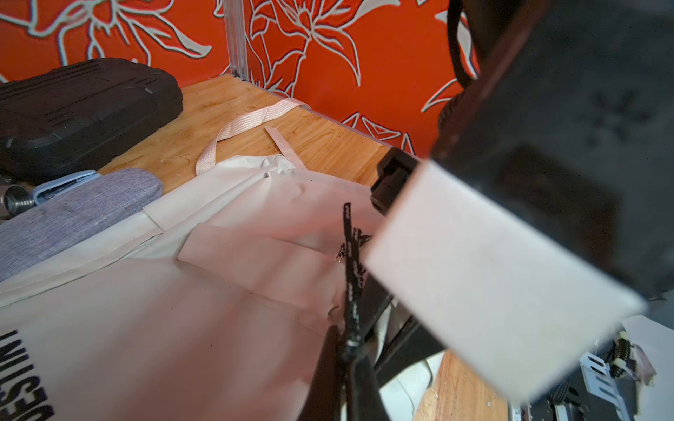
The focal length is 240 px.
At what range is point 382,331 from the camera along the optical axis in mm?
112

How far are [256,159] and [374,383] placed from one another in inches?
14.82

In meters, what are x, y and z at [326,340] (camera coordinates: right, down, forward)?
(-0.005, 0.046, 0.083)

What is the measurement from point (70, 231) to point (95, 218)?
21 millimetres

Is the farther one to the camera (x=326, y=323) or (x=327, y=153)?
(x=327, y=153)

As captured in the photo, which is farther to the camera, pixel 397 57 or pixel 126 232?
pixel 397 57

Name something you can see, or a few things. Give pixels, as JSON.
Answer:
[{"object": "black cord", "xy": [349, 273]}]

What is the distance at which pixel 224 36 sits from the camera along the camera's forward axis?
614 mm

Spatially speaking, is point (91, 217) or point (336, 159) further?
point (336, 159)

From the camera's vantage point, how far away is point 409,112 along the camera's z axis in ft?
1.847

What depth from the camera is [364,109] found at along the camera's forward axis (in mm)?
605

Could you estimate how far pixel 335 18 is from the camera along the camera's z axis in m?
0.521

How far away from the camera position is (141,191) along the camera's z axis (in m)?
0.292

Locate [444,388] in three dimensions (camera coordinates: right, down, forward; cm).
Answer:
(10.2, 17.5, 23.7)

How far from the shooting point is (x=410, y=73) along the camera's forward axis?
51.7cm

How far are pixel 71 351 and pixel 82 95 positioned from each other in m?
0.324

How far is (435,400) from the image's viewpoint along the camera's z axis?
0.749ft

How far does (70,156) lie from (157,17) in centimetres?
34.4
